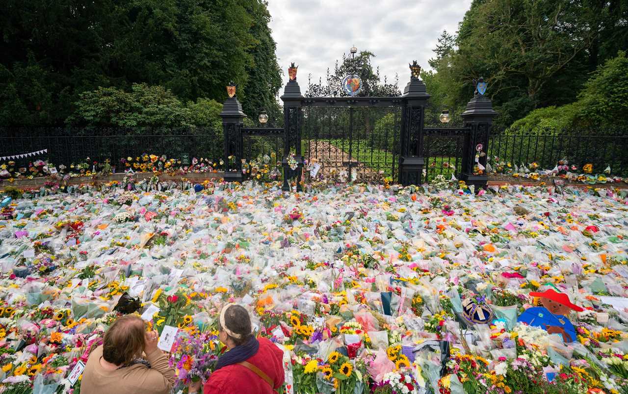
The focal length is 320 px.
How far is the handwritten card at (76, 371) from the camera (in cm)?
243.4
